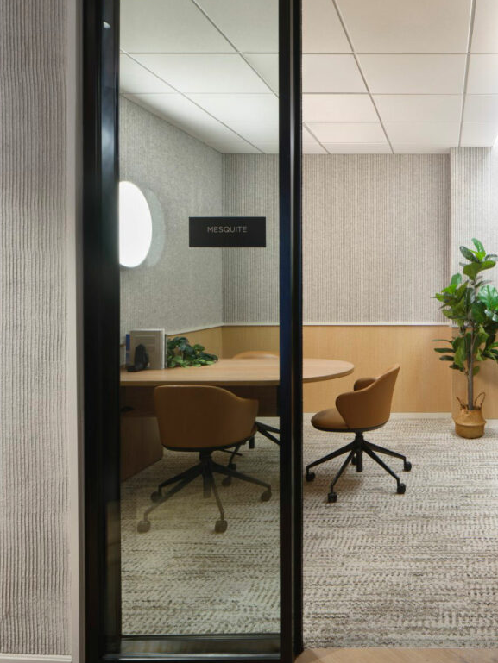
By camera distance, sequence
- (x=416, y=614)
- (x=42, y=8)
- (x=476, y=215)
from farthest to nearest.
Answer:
1. (x=476, y=215)
2. (x=416, y=614)
3. (x=42, y=8)

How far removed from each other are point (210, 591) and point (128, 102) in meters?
1.73

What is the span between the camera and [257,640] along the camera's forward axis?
97.6 inches

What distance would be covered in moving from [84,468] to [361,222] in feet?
17.7

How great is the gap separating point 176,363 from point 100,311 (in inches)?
12.6

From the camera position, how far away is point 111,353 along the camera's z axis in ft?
8.02

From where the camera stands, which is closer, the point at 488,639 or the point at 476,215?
the point at 488,639

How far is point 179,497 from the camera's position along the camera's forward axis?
2.45 m

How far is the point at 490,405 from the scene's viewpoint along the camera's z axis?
6809mm

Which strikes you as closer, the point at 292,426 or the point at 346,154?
the point at 292,426

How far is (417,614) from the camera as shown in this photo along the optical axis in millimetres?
2855

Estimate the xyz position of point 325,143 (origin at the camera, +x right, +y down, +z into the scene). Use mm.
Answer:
(752, -1843, 6673)

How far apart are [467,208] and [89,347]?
544 cm

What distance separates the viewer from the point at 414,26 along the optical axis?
3.72m

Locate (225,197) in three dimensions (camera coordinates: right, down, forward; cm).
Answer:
(-8, -47, 239)

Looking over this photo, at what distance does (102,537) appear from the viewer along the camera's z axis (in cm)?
245

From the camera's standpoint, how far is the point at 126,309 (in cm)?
243

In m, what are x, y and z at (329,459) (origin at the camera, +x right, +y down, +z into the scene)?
(0.56, 0.90, 4.94)

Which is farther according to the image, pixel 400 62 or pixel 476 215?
pixel 476 215

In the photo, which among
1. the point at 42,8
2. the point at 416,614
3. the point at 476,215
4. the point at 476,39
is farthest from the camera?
the point at 476,215

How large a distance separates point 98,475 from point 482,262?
4.73m

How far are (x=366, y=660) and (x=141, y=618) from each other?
2.63 ft

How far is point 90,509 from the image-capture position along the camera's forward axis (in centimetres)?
243
